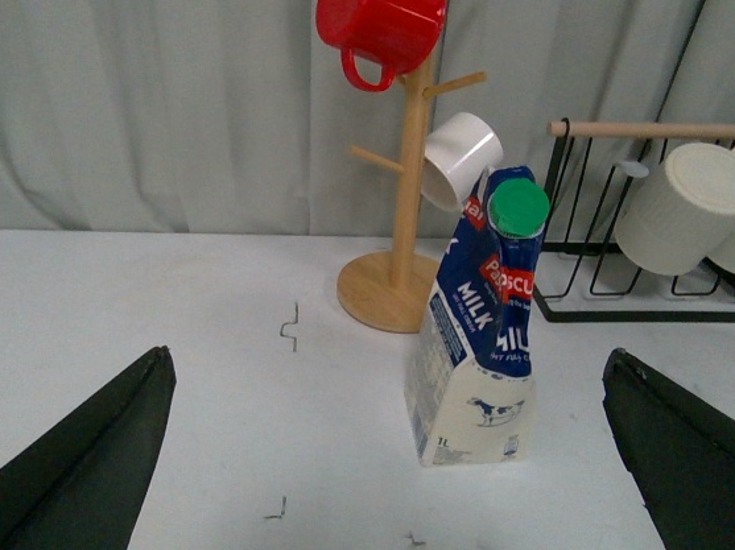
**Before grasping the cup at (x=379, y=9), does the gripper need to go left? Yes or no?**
no

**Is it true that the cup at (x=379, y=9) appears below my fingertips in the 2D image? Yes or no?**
no

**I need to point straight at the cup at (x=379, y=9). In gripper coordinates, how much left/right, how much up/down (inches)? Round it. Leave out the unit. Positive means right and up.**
[1, 1]

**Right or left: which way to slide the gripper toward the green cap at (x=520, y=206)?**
right

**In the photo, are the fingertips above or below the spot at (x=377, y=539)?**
above

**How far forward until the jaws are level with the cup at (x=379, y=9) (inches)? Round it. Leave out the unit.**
12

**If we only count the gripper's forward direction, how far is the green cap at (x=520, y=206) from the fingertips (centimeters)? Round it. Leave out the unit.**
17

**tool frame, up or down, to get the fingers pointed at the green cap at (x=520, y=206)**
down

